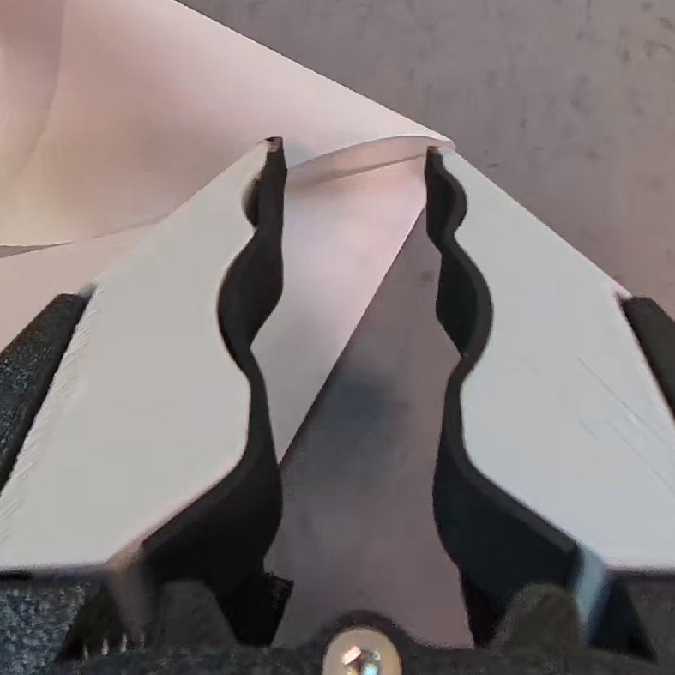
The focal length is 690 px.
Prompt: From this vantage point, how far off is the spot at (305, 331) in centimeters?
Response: 17

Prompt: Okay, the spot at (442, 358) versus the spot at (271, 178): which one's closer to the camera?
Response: spot at (271, 178)

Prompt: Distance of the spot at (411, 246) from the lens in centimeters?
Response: 17

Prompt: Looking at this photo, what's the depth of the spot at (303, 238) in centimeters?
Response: 17

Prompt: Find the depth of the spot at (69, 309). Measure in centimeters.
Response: 9

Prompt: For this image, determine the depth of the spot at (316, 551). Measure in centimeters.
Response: 17

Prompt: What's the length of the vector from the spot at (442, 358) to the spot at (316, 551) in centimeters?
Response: 5

